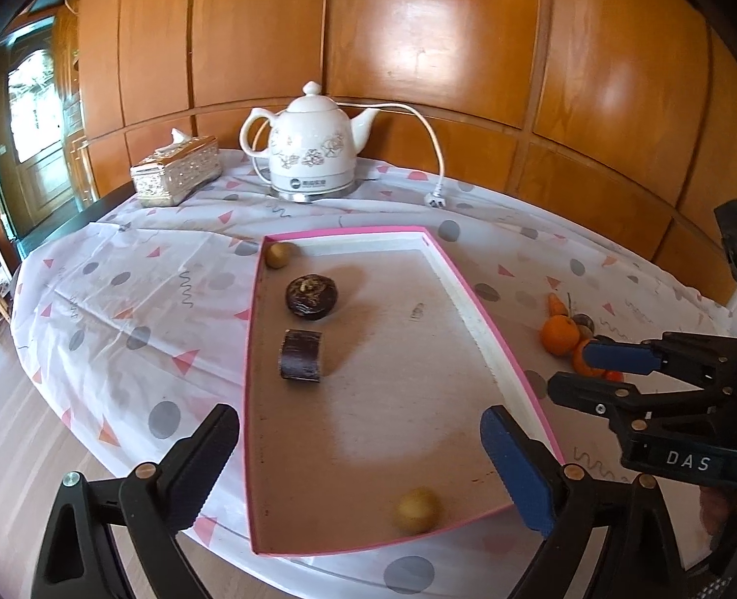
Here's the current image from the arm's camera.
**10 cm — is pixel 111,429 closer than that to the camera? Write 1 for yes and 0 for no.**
0

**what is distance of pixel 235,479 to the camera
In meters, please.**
0.156 m.

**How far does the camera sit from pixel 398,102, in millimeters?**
474 mm.

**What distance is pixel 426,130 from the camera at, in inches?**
19.4 in.

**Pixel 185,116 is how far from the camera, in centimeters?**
58.5 cm.

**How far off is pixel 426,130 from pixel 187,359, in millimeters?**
525 mm.

